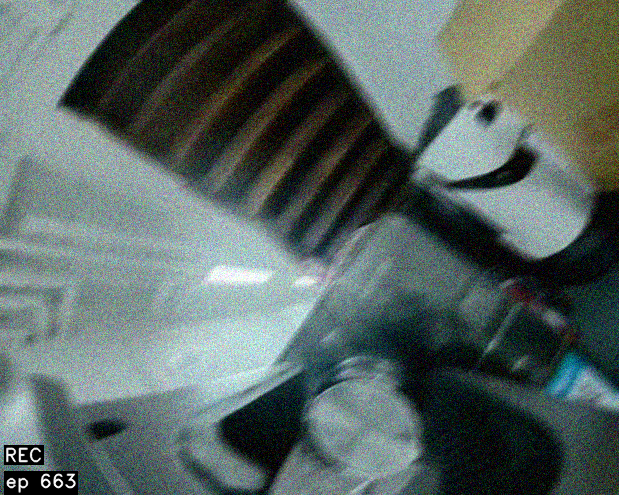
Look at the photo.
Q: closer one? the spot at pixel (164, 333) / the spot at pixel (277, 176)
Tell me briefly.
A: The spot at pixel (277, 176), by the look of it.
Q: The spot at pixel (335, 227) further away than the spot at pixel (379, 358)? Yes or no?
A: Yes.
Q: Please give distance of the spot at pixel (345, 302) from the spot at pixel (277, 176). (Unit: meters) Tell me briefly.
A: About 1.46 m.
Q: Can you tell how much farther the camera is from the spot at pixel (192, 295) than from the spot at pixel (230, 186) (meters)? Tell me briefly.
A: Just about 1.24 m.
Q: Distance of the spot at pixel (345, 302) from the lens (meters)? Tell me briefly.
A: 0.12 m.
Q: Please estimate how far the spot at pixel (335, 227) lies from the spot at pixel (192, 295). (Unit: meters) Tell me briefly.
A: Close to 1.94 m.
